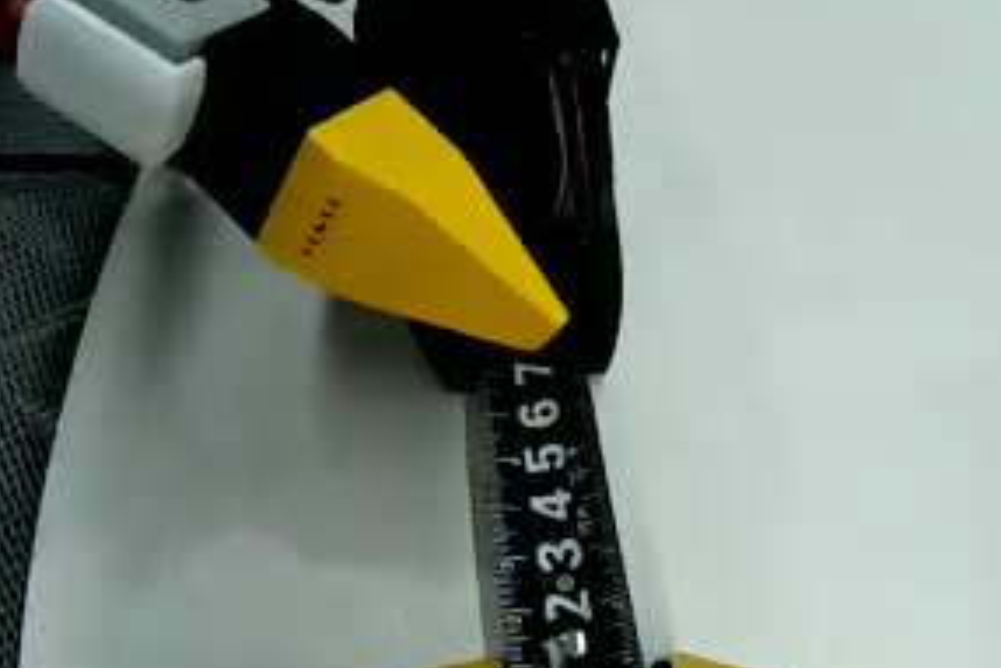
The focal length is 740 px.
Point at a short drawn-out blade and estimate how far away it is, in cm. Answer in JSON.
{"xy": [551, 526], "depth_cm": 11.9}
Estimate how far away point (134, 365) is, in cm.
17.4
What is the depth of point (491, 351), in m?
0.15
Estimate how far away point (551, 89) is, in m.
0.14
